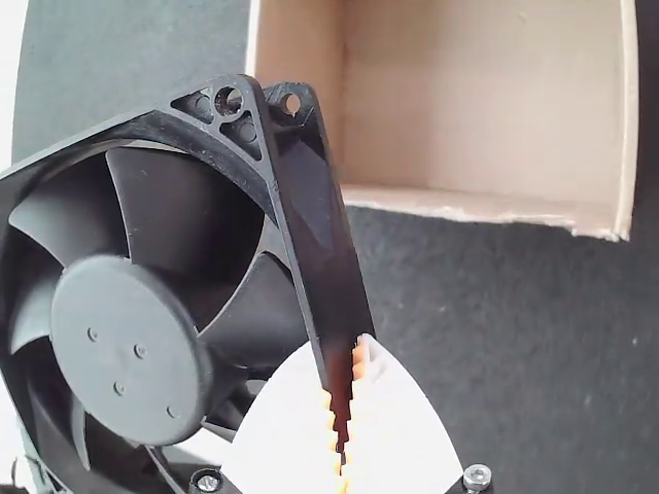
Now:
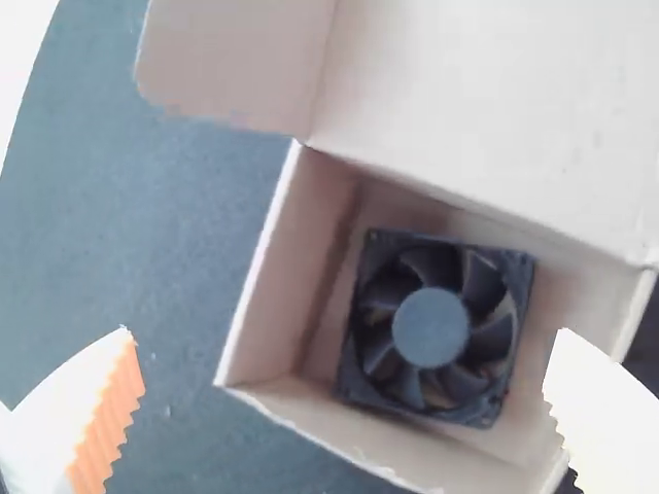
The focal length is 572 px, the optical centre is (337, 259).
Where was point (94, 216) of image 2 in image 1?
[109, 116]
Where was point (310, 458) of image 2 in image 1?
[378, 267]
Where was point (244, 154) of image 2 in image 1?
out of view
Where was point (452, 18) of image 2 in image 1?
out of view
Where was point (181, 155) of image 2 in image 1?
[177, 24]
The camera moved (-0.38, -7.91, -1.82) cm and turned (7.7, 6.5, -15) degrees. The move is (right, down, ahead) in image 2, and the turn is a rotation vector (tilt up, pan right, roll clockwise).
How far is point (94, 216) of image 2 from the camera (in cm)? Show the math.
In image 1: (109, 116)
Lens distortion: too large to triangulate
Depth ~ 43.6 cm
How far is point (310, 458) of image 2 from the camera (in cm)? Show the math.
In image 1: (378, 267)
Lens distortion: too large to triangulate
Depth ~ 35.0 cm
